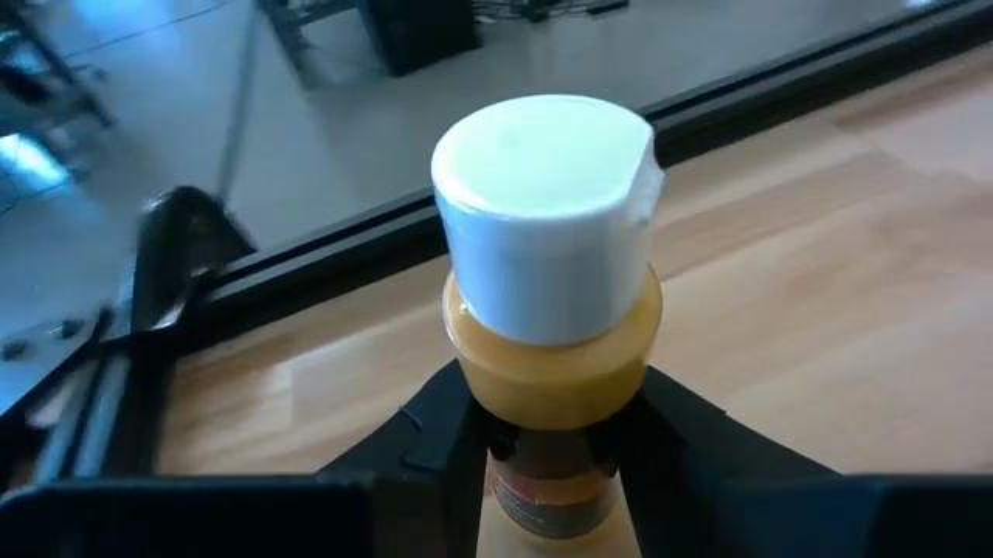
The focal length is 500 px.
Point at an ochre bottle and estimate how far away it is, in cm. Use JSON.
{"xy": [546, 172], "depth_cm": 5.4}
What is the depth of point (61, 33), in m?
3.236
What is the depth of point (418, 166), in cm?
180.2
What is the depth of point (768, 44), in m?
1.857
